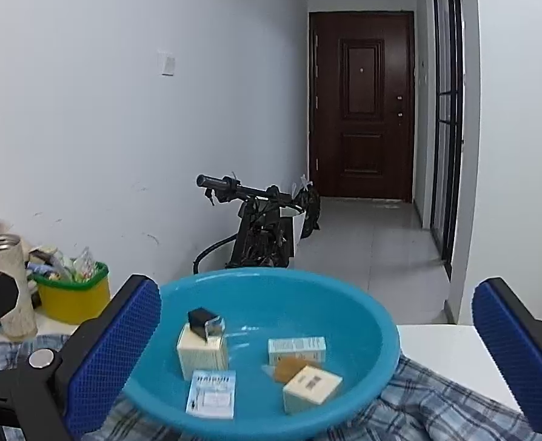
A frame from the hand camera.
[INFO] range to pixel column 180, row 171 (m): 1.59
[INFO] pixel column 409, row 149 → pixel column 315, row 148 length (m): 1.08
[INFO] further back: pixel column 112, row 162 or pixel column 436, row 22: pixel column 436, row 22
